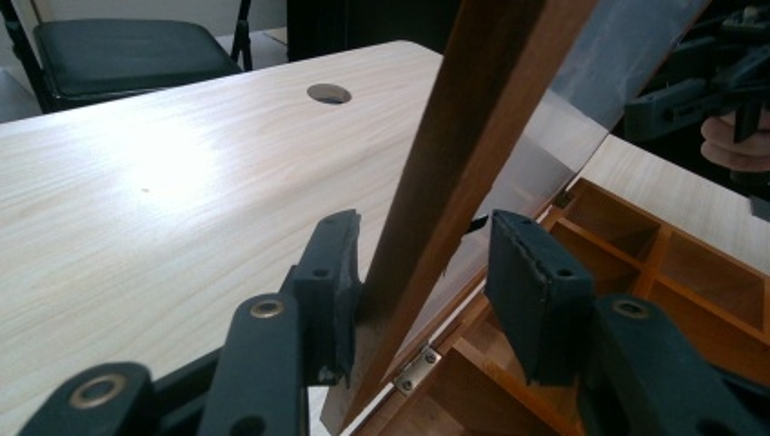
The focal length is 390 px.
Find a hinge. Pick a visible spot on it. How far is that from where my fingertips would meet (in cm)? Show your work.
Where the fingertips would meet: at (420, 240), depth ≈ 11.2 cm
Hinge: at (418, 367), depth ≈ 16.1 cm
Forward = object depth - fingertip depth = 16.1 - 11.2 = 4.9 cm
Right of the fingertips ≈ 0.4 cm
Down from the fingertips ≈ 5.5 cm
Straight-line distance = √(forward² + right² + down²) = √(4.9² + 0.4² + 5.5²) = 7.4 cm
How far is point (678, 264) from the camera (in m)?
0.264
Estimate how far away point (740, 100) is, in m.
0.205
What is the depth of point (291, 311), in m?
0.066
